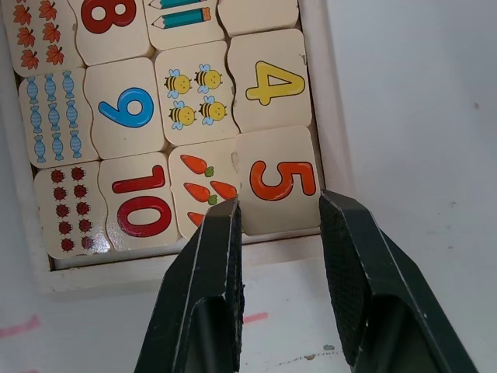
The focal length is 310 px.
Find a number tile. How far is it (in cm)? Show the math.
Position in the image: (278, 196)
Endpoints: (271, 130), (284, 231)
Apparent size = sqrt((284 - 271)^2 + (231 - 130)^2) = 102 px
True size: about 3.4 cm
Distance from the camera = focal length * true size / apparent size = 310 * 3.4 / 102 = 10.3 cm
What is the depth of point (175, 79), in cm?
11.2
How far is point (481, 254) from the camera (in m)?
0.112
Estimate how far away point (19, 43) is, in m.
0.116
